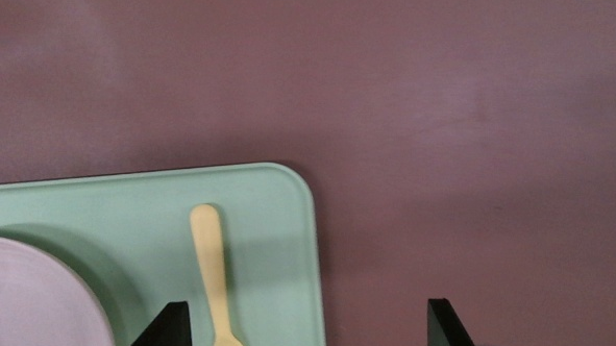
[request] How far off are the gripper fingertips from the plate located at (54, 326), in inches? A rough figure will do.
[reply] Around 11 in, I'd say.
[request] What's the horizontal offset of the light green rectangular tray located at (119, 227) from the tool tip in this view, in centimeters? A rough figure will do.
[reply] It comes to 16 cm to the left.
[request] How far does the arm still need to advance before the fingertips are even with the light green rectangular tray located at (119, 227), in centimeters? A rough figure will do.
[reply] Close to 15 cm.
